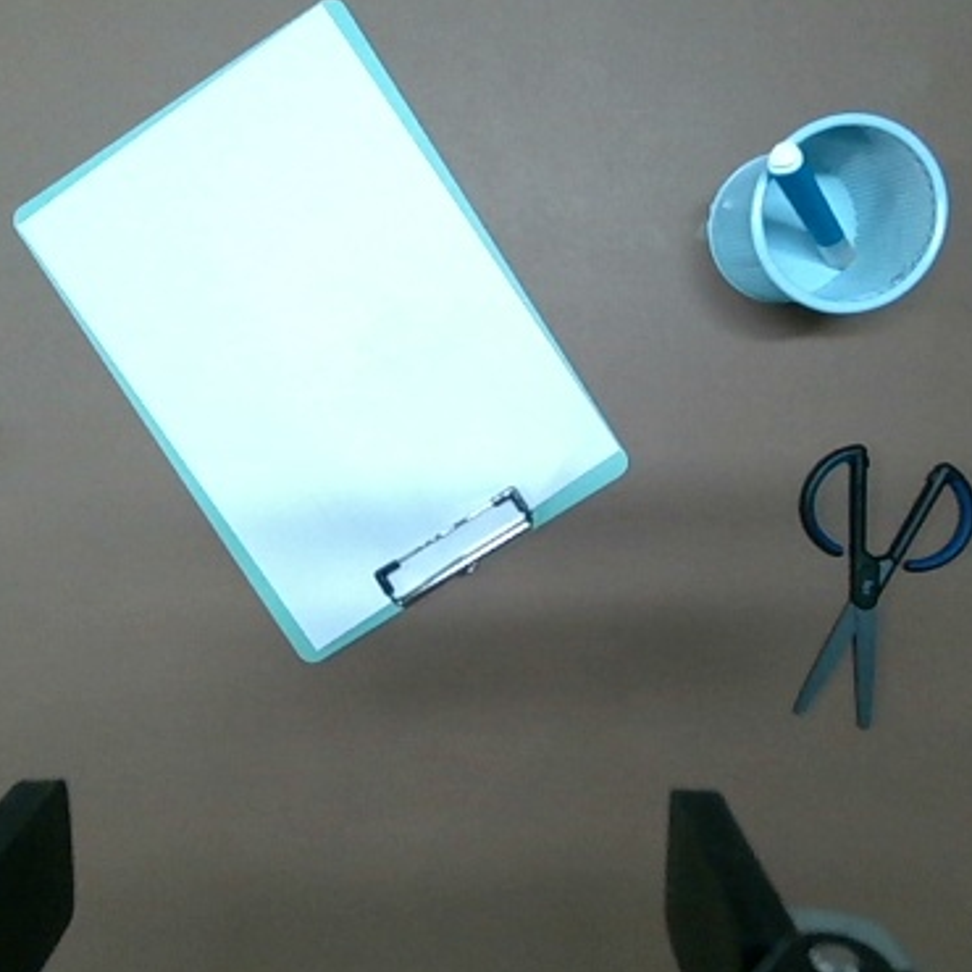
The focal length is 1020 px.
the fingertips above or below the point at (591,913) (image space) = Above.
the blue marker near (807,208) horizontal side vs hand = Right.
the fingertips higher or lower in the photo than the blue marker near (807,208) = Lower.
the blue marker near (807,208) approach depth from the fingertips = 33.8 cm.
